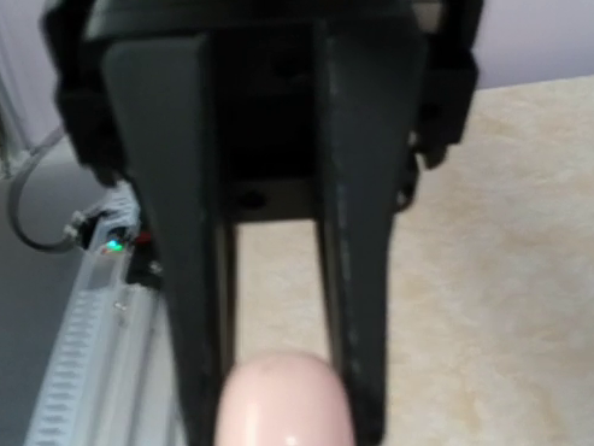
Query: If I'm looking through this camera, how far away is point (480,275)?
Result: Roughly 19 inches.
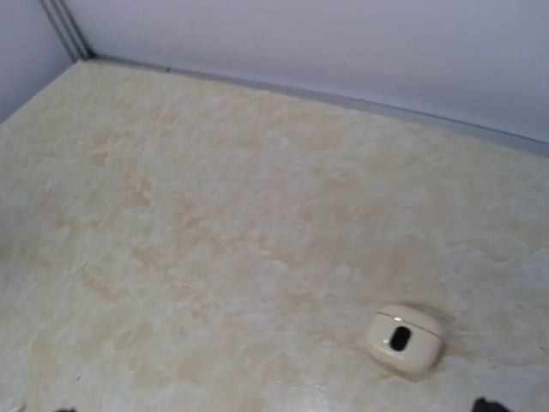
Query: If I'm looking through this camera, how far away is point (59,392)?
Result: Roughly 14 inches.
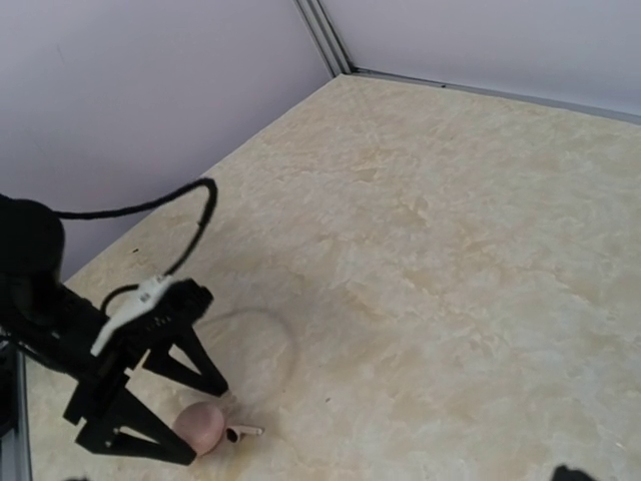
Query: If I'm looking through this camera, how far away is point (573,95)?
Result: Roughly 22 inches.
